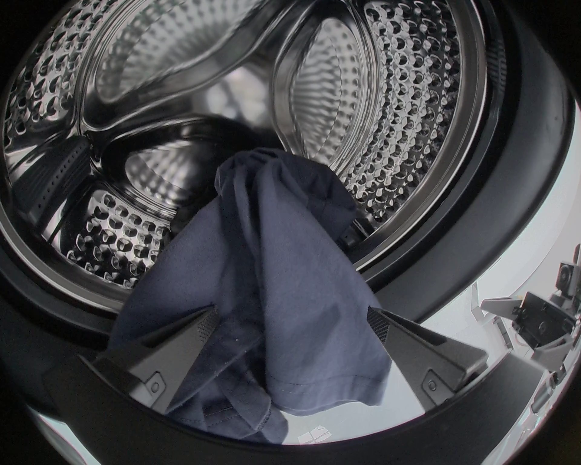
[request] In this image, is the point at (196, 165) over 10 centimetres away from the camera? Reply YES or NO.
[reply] YES
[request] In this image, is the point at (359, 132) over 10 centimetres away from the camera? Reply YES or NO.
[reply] YES
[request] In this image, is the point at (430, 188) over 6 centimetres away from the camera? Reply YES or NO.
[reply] YES
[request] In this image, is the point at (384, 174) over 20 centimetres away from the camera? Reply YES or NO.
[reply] YES
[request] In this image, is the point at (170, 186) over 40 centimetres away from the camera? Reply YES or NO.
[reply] NO
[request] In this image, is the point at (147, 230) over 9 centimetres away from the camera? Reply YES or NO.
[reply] YES
